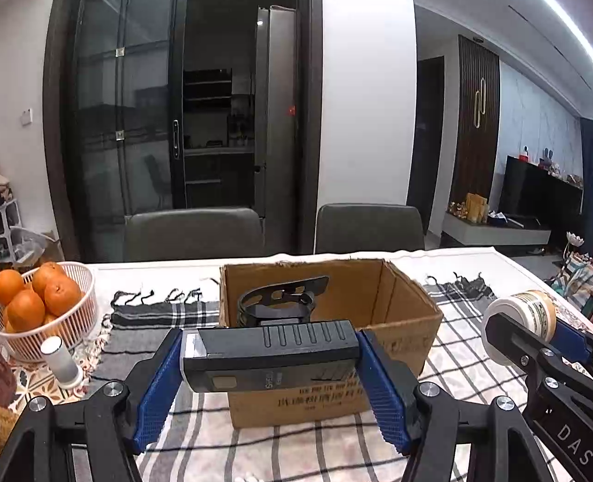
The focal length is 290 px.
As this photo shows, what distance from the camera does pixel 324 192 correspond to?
1.561m

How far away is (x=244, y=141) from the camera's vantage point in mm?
3436

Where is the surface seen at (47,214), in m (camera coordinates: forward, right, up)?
(1.207, -1.470, 0.192)

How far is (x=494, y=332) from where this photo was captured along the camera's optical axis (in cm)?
12.3

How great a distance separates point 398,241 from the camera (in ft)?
2.775

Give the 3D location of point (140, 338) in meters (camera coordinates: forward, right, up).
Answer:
(0.402, -0.259, -0.161)

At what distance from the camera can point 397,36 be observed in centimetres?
127.2

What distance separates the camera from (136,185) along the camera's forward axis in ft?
4.640

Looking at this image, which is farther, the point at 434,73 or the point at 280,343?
the point at 434,73

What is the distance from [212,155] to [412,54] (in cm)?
246.6

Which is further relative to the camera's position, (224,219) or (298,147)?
(298,147)

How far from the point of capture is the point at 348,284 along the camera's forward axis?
0.397m

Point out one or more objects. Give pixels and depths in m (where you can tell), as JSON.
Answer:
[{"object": "bench", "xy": [481, 389], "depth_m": 0.331}, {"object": "cardboard box", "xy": [408, 316]}]

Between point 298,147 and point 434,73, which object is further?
point 434,73

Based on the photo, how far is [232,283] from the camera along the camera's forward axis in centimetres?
35.5

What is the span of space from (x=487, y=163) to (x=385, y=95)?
6.478ft

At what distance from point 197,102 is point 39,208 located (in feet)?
8.129

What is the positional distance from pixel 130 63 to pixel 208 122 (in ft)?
7.345
